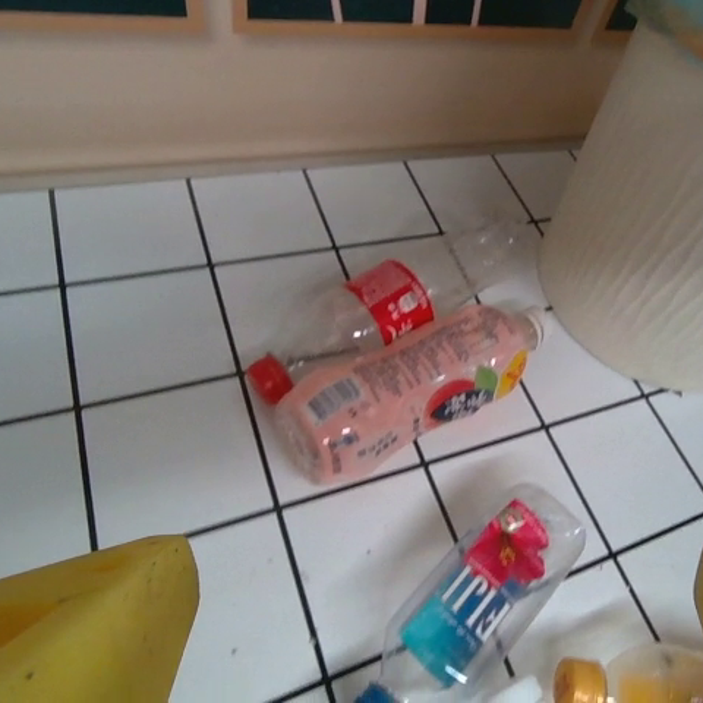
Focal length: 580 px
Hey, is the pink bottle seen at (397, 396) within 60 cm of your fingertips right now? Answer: yes
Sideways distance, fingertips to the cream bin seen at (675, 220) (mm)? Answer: 146 right
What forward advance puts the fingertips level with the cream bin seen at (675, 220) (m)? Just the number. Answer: 0.293
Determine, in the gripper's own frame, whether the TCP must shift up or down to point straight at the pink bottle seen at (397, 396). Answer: down
